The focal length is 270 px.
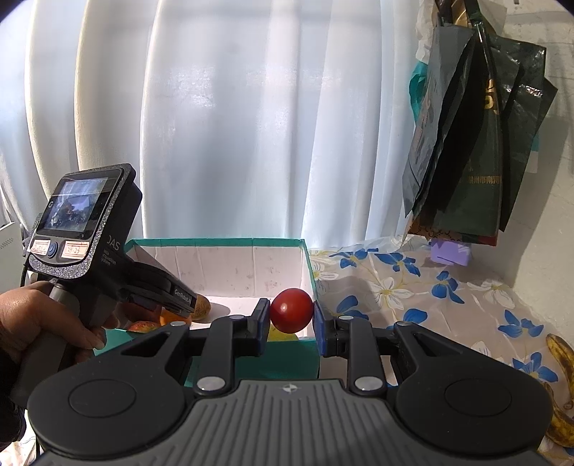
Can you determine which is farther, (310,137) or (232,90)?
(310,137)

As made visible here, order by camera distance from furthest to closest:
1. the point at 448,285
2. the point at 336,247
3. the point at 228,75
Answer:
the point at 336,247 → the point at 448,285 → the point at 228,75

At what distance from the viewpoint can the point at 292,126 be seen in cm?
48.1

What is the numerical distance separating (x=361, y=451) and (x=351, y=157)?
53.5cm

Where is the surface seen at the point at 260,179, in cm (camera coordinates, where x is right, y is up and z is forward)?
(-5.9, 12.3, 52.0)

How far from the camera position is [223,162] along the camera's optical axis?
48.6cm

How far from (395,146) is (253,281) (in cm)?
40.1

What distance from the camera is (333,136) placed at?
1.628 ft

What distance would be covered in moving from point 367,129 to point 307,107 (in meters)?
0.128

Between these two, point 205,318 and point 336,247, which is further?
point 336,247

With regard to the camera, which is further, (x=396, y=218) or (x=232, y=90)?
(x=396, y=218)

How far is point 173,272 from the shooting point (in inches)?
16.22

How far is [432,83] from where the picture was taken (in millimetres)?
318

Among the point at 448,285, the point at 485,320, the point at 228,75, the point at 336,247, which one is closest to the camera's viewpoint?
the point at 485,320

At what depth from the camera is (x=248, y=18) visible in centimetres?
36.2

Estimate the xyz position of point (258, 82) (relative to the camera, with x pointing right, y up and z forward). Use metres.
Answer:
(-0.059, 0.295, 0.430)

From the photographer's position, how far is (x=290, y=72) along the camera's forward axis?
430mm

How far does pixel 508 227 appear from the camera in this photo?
43.2cm

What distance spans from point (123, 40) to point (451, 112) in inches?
22.09

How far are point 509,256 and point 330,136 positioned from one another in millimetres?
466

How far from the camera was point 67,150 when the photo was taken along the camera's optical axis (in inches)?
15.86

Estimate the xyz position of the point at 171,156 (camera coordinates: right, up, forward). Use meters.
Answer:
(-0.220, 0.157, 0.443)

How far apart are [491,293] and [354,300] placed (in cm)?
30.0
